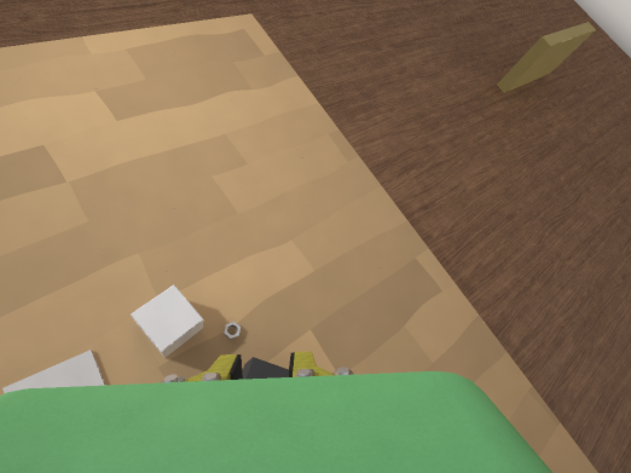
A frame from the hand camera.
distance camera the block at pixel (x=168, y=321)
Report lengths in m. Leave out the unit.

0.33

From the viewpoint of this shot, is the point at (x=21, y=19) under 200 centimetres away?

yes

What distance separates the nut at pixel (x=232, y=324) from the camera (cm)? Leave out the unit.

38

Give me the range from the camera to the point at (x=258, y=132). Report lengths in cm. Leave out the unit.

52

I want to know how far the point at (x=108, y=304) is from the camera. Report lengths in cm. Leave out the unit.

36

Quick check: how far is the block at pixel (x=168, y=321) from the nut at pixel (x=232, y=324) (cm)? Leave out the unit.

7

